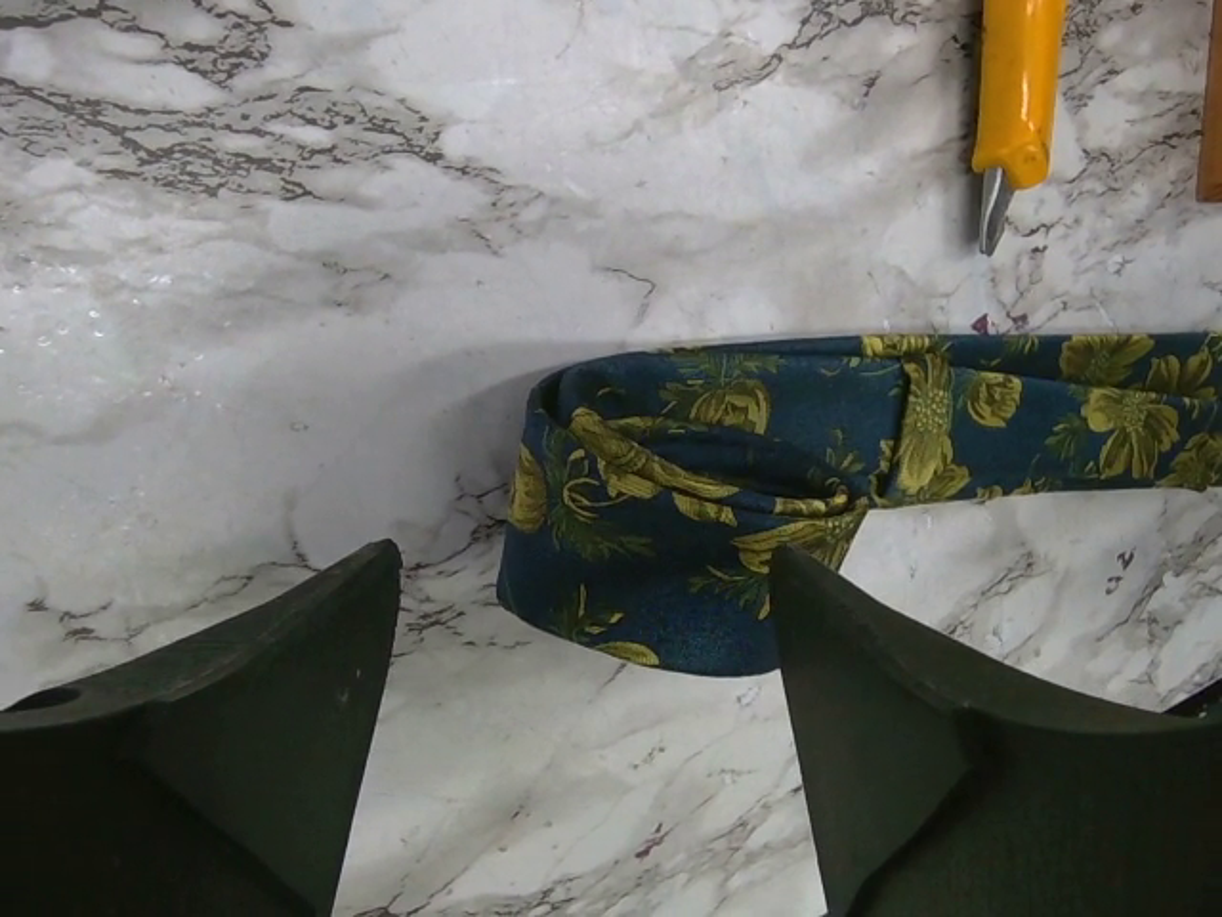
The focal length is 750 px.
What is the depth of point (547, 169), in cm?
17.6
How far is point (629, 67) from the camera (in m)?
0.18
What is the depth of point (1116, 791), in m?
0.05
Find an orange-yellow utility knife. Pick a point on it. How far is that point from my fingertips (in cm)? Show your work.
Where the fingertips would meet: pixel (583, 562), depth ≈ 14.9 cm
Orange-yellow utility knife: pixel (1020, 62), depth ≈ 19.7 cm
Ahead = object depth - fingertip depth = 19.7 - 14.9 = 4.8 cm
Right of the fingertips ≈ 11.4 cm
Down from the fingertips ≈ -12.7 cm
Distance = √(ahead² + right² + down²) = √(4.8² + 11.4² + (-12.7)²) = 17.7 cm
